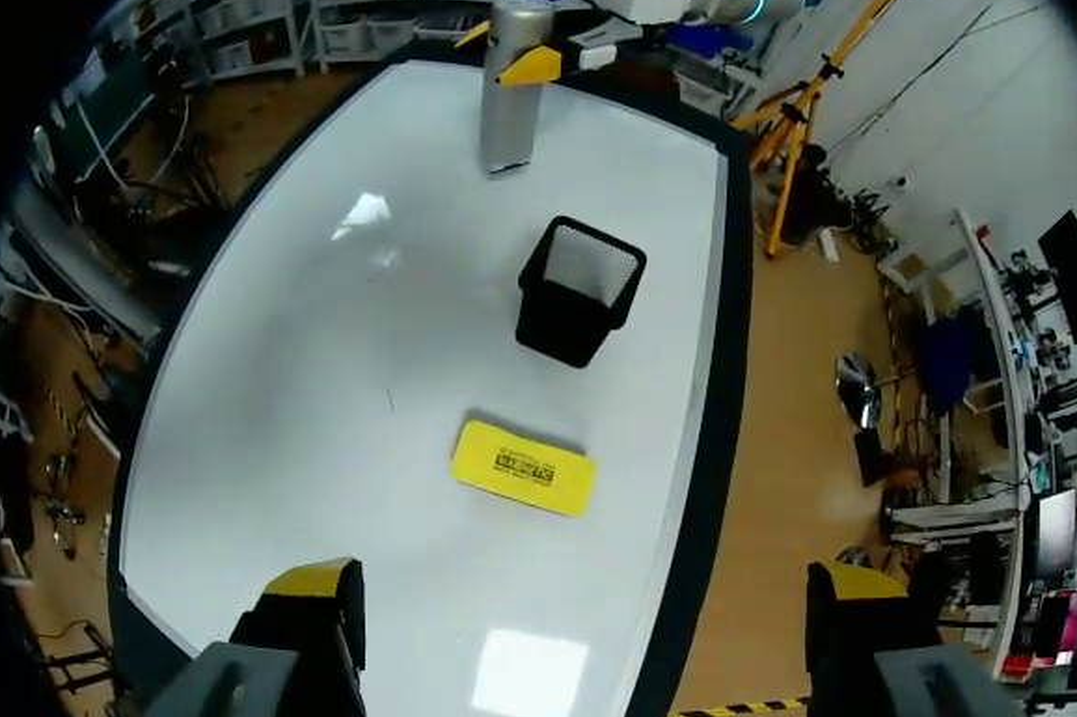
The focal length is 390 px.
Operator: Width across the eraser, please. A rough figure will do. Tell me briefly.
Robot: Around 2 in across.
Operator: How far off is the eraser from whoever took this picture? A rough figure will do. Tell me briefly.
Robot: Looks like 12 in.
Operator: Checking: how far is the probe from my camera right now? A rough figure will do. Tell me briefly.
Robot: About 10 in.
